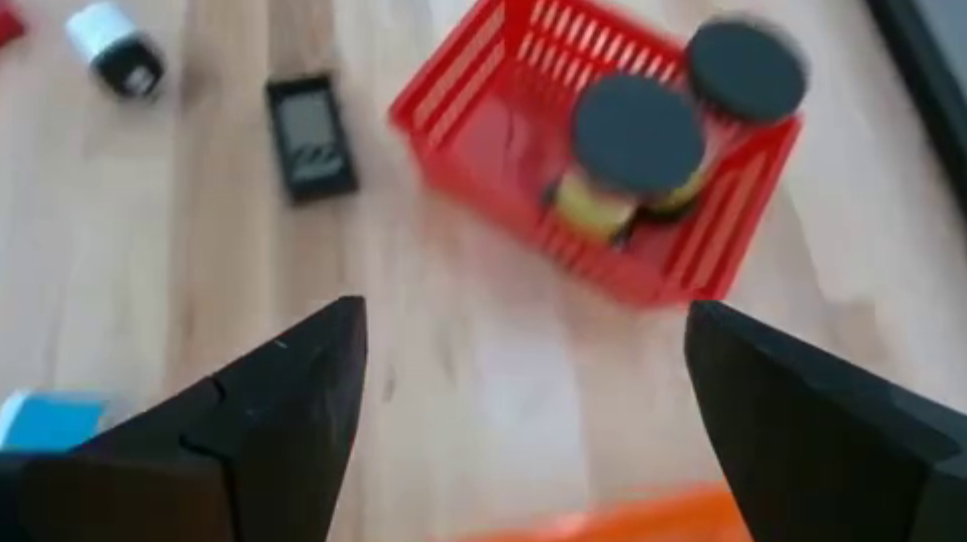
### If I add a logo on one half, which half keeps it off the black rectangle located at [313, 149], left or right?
right

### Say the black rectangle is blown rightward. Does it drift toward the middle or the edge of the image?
the middle

